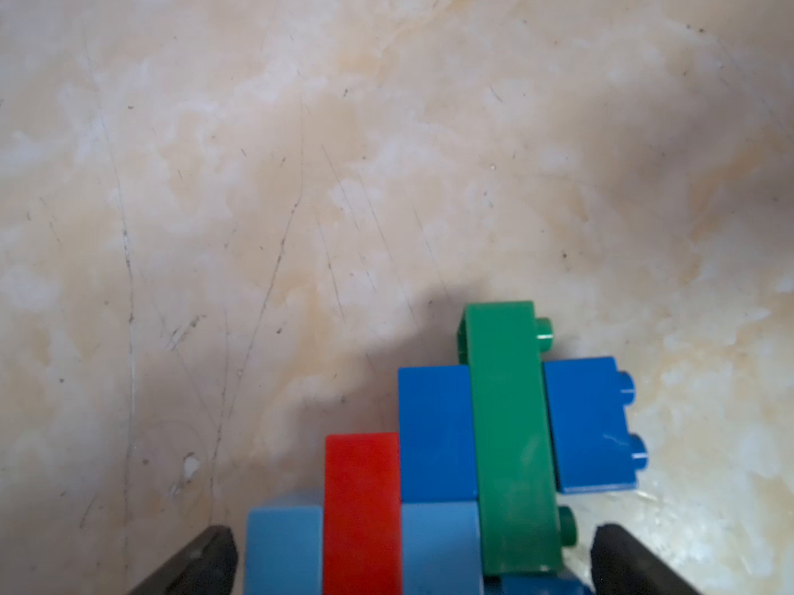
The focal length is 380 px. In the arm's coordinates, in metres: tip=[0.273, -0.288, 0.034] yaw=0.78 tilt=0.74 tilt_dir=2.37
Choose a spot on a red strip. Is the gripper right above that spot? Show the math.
Red strip: at (361, 514)
Where the gripper would land: (410, 545)
Gap right in the image ≈ -0.012 m
Gap up in the image ≈ 0.008 m
Image right, in the arm's axes = (cos(yaw), sin(yaw)) = (cos(0.78), sin(0.78)) = (0.711, 0.703)
Image up, in the arm's axes = (-sin(yaw), cos(yaw)) = (-0.703, 0.711)
Move = gap right · image right + gap up · image up = -0.012 · (0.711, 0.703) + 0.008 · (-0.703, 0.711) = (-0.014, -0.003) m
New position = tip + move = (0.273, -0.288) + (-0.014, -0.003) = (0.259, -0.291) m
Length of the move = √((-0.014)² + (-0.003)²) = 0.014 m
Lined up (within 0.02 m)? 0.014 < 0.02, so yes
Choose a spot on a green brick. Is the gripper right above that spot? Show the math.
Green brick: at (503, 339)
Where the gripper would land: (410, 545)
Gap right in the image ≈ 0.026 m
Gap up in the image ≈ 0.049 m
Image right, in the arm's axes = (cos(yaw), sin(yaw)) = (cos(0.78), sin(0.78)) = (0.711, 0.703)
Image up, in the arm's axes = (-sin(yaw), cos(yaw)) = (-0.703, 0.711)
Move = gap right · image right + gap up · image up = 0.026 · (0.711, 0.703) + 0.049 · (-0.703, 0.711) = (-0.016, 0.053) m
New position = tip + move = (0.273, -0.288) + (-0.016, 0.053) = (0.257, -0.235) m
Length of the move = √((-0.016)² + 0.053²) = 0.055 m
Lined up (within 0.02 m)? 0.055 ≥ 0.02, so no
